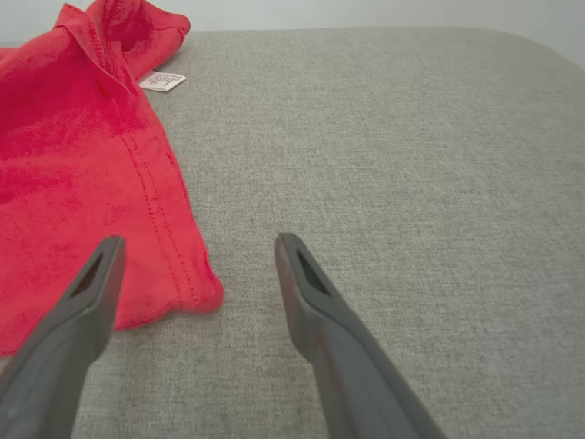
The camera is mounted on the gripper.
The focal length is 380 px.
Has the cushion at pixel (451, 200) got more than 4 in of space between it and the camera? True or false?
True

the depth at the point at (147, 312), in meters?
From the viewpoint of this photo, the point at (147, 312) is 0.126 m away.

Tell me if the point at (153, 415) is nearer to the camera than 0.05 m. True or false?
False

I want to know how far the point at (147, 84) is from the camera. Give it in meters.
Seen from the camera, the point at (147, 84) lies at a depth of 0.244 m.

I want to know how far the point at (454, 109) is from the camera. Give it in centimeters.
The range from the camera to the point at (454, 109) is 25.8 cm.

